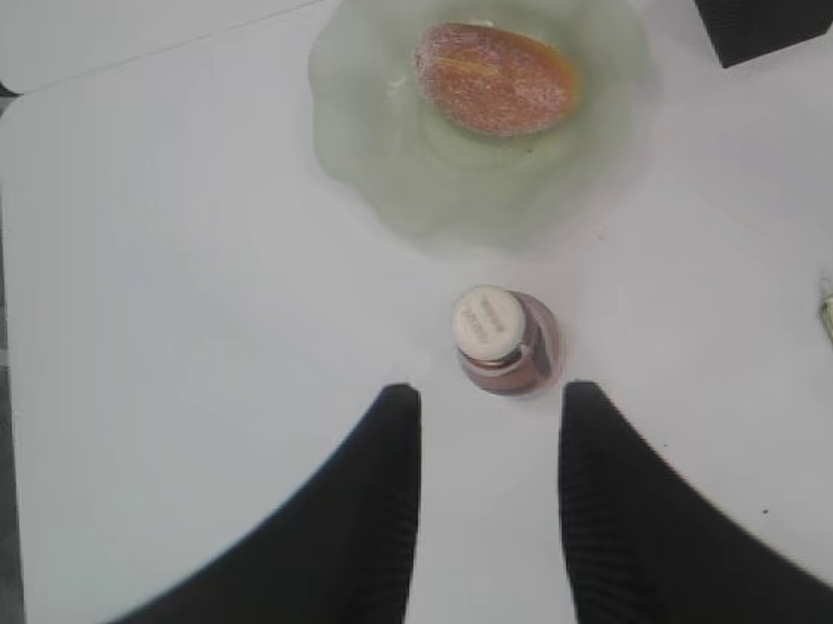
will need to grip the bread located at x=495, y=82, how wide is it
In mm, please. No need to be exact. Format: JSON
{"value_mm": 65}
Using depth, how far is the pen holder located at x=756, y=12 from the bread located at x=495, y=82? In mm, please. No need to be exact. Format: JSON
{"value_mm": 157}
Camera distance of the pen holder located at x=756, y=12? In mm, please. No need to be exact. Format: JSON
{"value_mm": 429}
